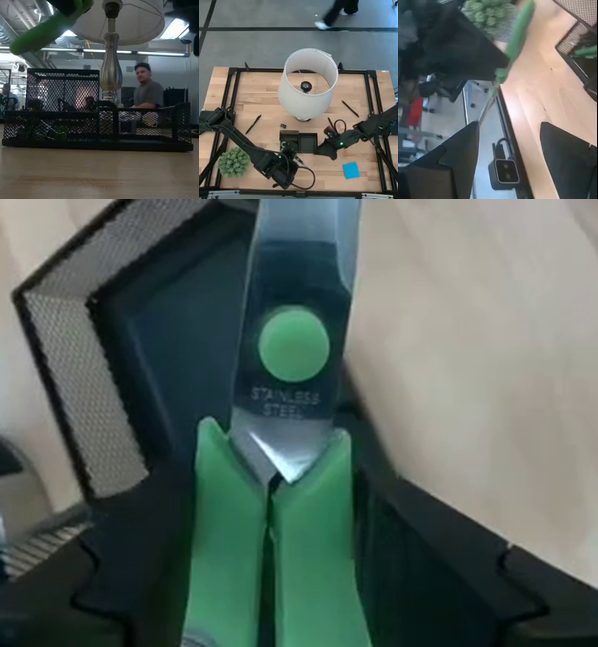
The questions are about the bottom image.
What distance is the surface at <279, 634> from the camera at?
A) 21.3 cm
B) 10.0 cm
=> B
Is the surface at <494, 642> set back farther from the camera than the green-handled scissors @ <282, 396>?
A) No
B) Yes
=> A
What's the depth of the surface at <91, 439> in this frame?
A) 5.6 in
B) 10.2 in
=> B
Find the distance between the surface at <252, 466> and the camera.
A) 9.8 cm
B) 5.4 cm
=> A
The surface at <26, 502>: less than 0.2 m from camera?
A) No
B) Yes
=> A
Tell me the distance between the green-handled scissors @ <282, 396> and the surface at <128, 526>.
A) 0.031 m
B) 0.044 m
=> A
